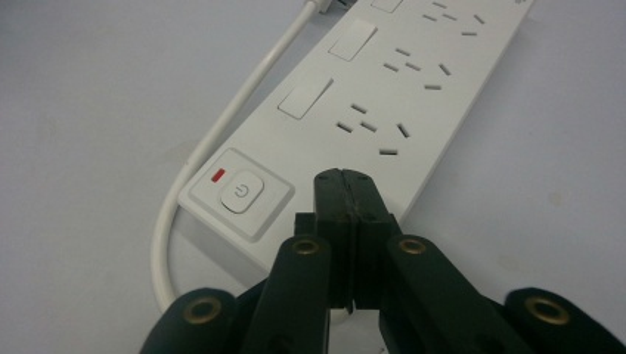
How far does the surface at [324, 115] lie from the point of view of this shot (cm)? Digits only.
15.0
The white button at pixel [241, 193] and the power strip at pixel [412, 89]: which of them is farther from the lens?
power strip
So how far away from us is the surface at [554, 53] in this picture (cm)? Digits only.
19.2
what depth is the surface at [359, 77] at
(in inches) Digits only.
6.3
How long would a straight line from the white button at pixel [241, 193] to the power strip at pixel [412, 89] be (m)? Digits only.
0.095
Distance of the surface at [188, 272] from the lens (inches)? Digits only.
5.8
